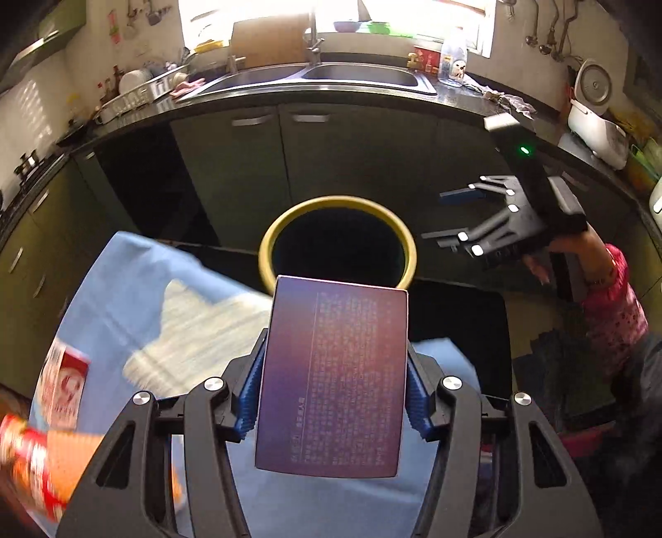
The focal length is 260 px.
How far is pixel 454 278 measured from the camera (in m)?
1.012

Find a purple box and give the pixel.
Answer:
(333, 373)

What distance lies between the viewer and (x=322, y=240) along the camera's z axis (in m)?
0.480

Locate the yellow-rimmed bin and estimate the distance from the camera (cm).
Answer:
(337,240), 48.5 cm

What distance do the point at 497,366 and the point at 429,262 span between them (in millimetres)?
536

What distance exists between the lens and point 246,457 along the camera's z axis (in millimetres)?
177

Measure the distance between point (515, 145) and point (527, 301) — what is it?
1.278 m

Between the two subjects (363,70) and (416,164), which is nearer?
(416,164)

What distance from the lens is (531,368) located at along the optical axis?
0.818m

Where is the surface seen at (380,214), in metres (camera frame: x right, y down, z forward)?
(0.087, -0.099, 0.418)

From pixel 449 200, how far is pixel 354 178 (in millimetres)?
462

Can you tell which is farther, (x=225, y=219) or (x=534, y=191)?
(x=225, y=219)

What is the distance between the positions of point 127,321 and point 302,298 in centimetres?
30.6

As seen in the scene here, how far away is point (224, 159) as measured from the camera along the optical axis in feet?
2.348

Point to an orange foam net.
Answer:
(66, 459)

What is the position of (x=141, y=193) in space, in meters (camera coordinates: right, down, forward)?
(-0.876, -0.370, 0.914)

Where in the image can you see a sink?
(315,77)

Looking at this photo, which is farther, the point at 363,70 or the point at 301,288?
the point at 363,70

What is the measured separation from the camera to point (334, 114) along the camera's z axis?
1.781 feet

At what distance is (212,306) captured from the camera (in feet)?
0.880

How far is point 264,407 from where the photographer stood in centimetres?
7.4
